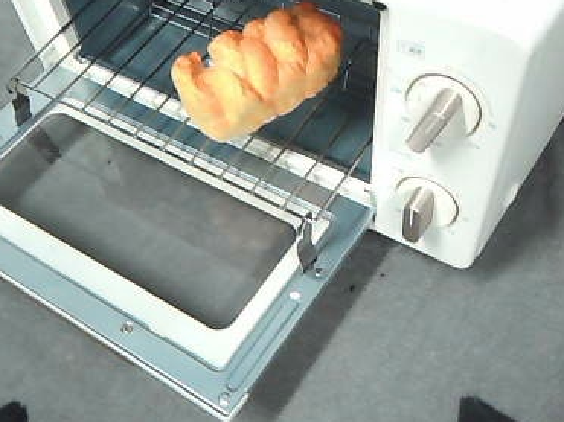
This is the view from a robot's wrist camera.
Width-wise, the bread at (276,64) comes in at 5 cm.
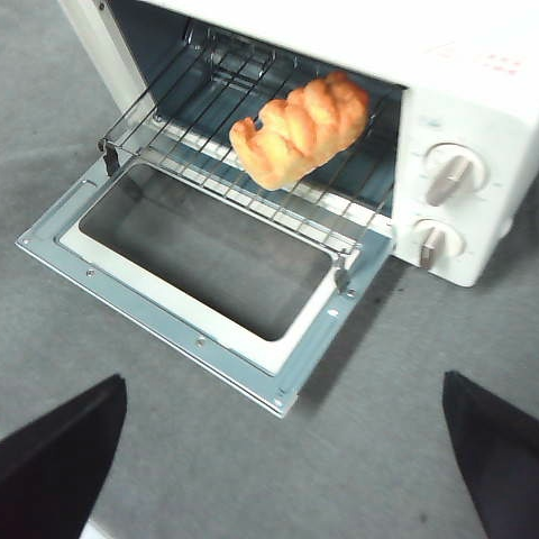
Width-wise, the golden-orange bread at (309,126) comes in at 5 cm.
